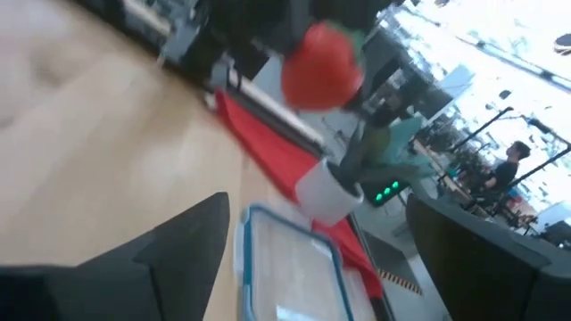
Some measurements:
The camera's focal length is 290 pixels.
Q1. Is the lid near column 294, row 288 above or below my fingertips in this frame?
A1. Below

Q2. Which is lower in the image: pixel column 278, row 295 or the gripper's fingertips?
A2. Pixel column 278, row 295

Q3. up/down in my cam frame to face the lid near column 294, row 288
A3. Down

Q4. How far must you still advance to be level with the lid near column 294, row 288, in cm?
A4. Roughly 17.0 cm

